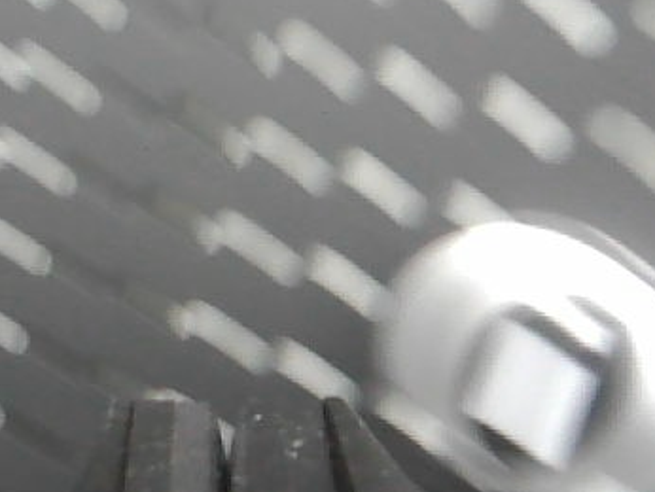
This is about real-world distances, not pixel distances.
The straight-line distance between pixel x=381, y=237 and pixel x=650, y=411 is 1.9 in.
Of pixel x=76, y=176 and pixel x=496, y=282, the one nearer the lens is pixel x=496, y=282.
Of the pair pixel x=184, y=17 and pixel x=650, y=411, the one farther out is pixel x=184, y=17.
